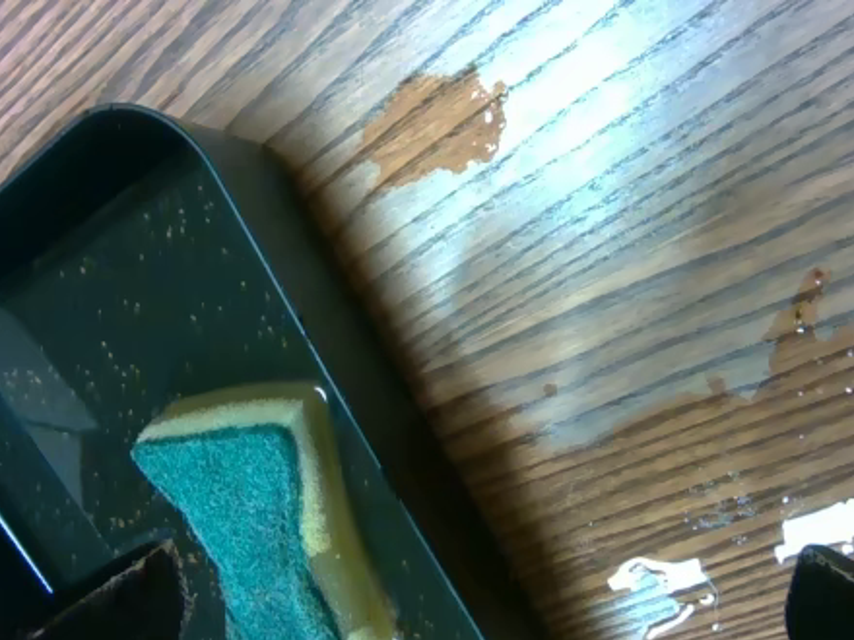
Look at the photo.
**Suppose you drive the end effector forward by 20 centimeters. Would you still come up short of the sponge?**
nope

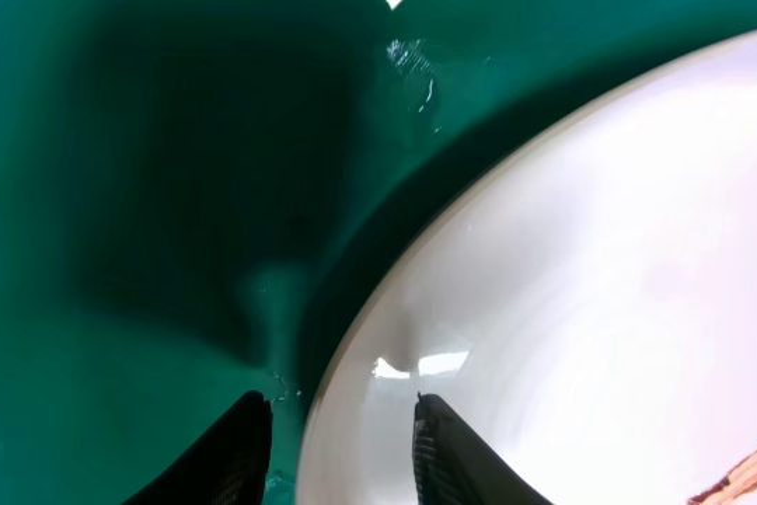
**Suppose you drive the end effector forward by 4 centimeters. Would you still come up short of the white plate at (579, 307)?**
nope

